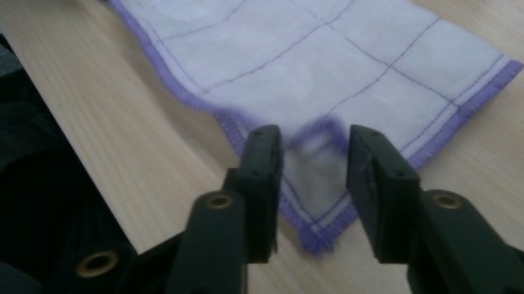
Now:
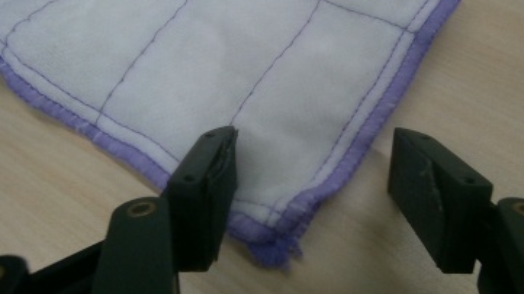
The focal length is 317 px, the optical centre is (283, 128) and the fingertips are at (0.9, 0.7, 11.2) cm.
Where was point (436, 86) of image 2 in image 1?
[470, 151]
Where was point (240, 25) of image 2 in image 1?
[326, 71]
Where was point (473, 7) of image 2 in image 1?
[516, 97]
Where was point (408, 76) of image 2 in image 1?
[446, 137]
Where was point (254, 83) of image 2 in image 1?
[330, 108]
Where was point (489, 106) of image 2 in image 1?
[513, 178]
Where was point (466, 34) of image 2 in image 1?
[506, 116]
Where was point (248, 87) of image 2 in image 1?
[326, 110]
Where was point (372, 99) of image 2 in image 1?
[415, 146]
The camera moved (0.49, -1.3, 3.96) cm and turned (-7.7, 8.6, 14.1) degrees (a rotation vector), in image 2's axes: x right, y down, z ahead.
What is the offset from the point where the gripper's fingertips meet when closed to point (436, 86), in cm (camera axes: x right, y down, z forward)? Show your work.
In image 1: (470, 151)
Lens distortion: small
Without the rotation = (470, 151) rotated by (7.7, -8.6, -14.1) degrees = (407, 71)
Disparity in x = 407 - 436 = -29 px
Pixels from centre = 407 - 283 = 124 px
Depth = (focal length * move right - pixels from centre * move ahead) / disparity = (317 * 0.49 - 124 * 3.96) / (-29) = (155.33 - 491.04) / (-29) = -335.71 / (-29) = 11.6 cm
Right of the camera = (x - centre x) * depth / focal length = (436 - 283) * 11.6 / 317 = 5.6 cm
Down from the camera = (y - centre y) * depth / focal length = (86 - 128) * 11.6 / 317 = -1.5 cm
Offset = (right, down, depth) - fingertips = (5.6, -1.5, 11.6) - (0.9, 0.7, 11.2) = (4.7, -2.2, 0.4) cm
Would the fingertips close on that exact spot? no
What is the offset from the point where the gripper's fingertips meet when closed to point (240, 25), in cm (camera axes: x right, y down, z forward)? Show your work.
In image 1: (326, 71)
Lens distortion: small
Without the rotation = (326, 71) rotated by (7.7, -8.6, -14.1) degrees = (258, 23)
Disparity in x = 258 - 240 = 18 px
Pixels from centre = 258 - 283 = -25 px
Depth = (focal length * move right - pixels from centre * move ahead) / disparity = (317 * 0.49 - (-25) * 3.96) / 18 = (155.33 - (-99)) / 18 = 254.33 / 18 = 14.1 cm
Right of the camera = (x - centre x) * depth / focal length = (240 - 283) * 14.1 / 317 = -1.9 cm
Down from the camera = (y - centre y) * depth / focal length = (25 - 128) * 14.1 / 317 = -4.6 cm
Offset = (right, down, depth) - fingertips = (-1.9, -4.6, 14.1) - (0.9, 0.7, 11.2) = (-2.8, -5.3, 2.9) cm
Would the fingertips close on that exact spot? no
